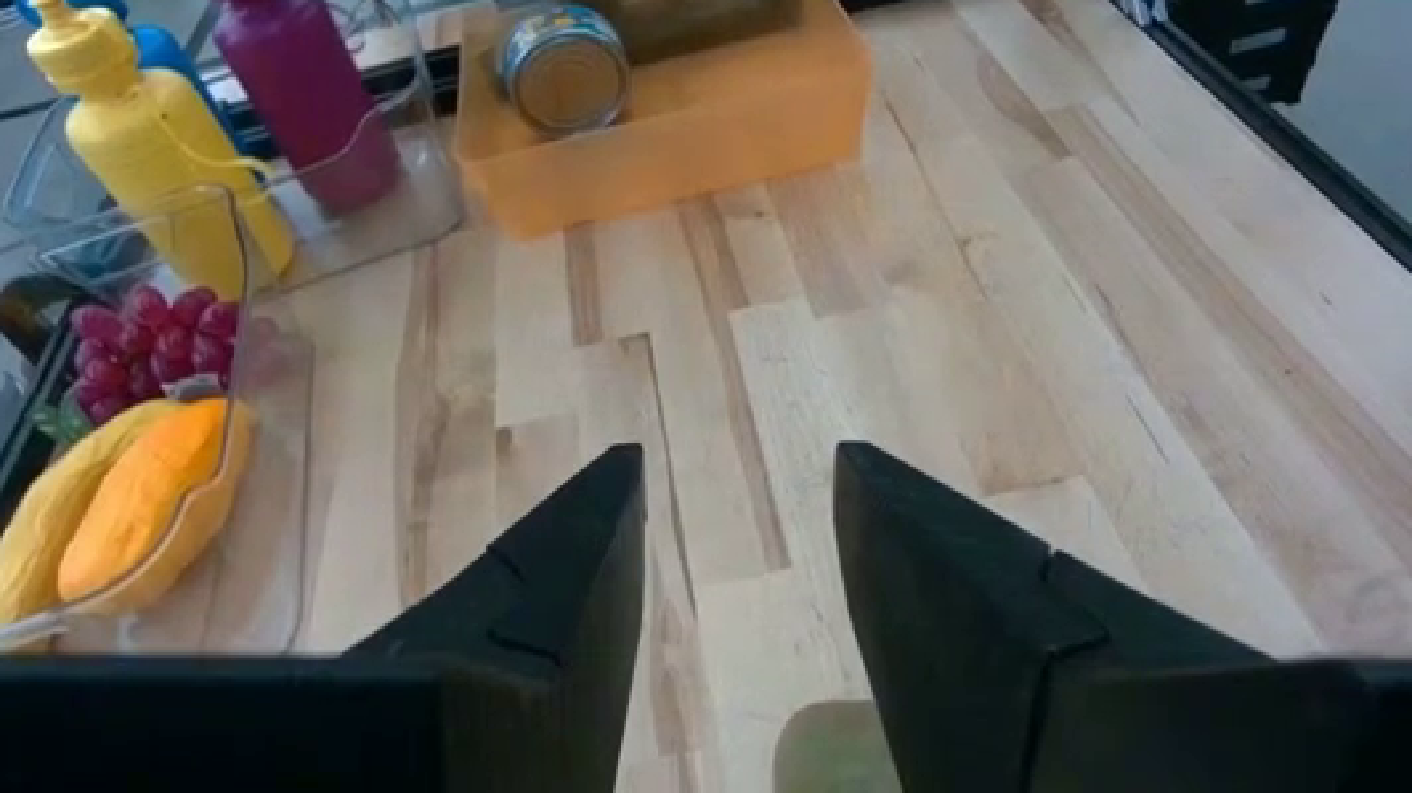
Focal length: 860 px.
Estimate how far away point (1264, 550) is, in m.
0.330
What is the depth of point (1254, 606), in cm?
31.7
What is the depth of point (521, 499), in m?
0.414
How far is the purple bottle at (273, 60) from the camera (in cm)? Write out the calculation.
Physical size ≈ 6.9 cm
Edge pixels: (236, 79), (336, 29)
Apparent size = √((336 - 236)² + (79 - 29)²) = 112 px
Distance = focal length · physical size / apparent size = 860 · 6.9 / 112 = 53.0 cm
